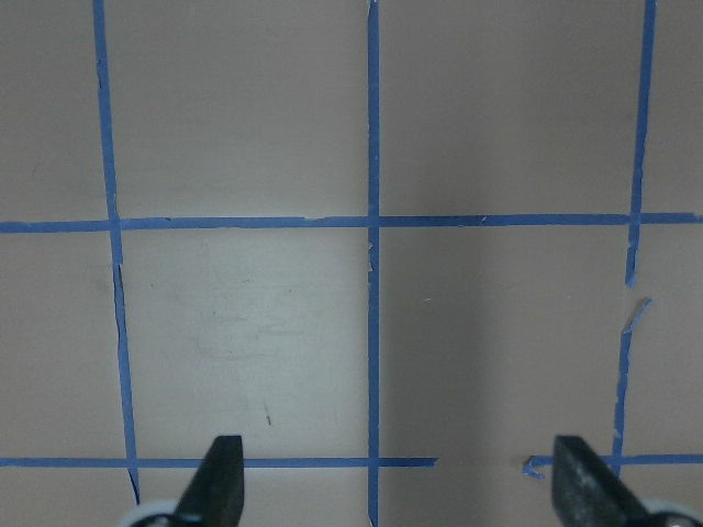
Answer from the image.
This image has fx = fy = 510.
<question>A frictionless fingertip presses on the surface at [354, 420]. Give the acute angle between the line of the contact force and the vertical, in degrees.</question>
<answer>0</answer>
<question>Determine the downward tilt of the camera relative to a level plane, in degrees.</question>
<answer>81</answer>
